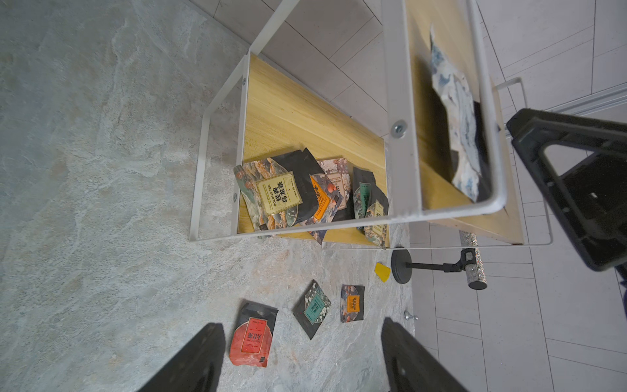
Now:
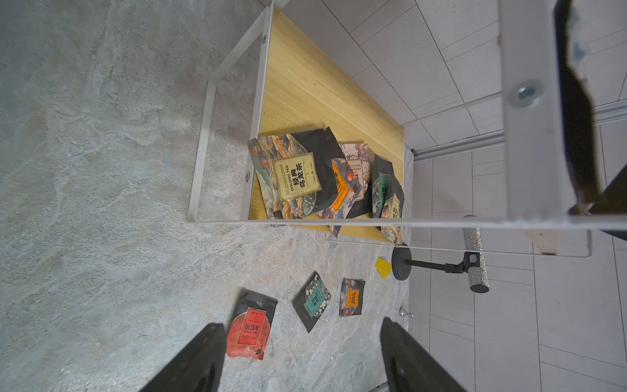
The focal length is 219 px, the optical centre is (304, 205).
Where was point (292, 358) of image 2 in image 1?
[296, 365]
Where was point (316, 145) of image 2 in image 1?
[295, 165]
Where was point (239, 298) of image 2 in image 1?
[240, 309]
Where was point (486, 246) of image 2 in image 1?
[483, 243]
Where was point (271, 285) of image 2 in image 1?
[271, 295]
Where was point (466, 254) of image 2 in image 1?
[463, 252]
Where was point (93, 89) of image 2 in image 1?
[105, 134]
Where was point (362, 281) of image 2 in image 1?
[362, 287]
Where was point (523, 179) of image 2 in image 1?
[399, 187]
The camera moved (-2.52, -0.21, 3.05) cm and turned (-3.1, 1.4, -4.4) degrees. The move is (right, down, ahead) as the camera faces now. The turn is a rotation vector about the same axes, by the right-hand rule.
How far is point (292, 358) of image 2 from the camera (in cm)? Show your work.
In image 1: (296, 365)
Lens distortion: small, but non-square pixels can throw off triangulation
Depth ≈ 40.1 cm
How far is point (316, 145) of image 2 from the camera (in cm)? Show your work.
In image 1: (295, 165)
Lens distortion: small
With the camera's turn undone = (295, 165) rotated by (3.1, -1.4, 4.4) degrees = (293, 152)
Shift in x = 293 − 316 = -23 px
Pixels from centre = 293 − 304 = -11 px
Depth = (focal length × move right − pixels from centre × move ahead) / shift = (219 × (-2.52) − (-11) × 3.05) / (-23) = (-551.88 − (-33.55)) / (-23) = -518.33 / (-23) = 22.5 cm
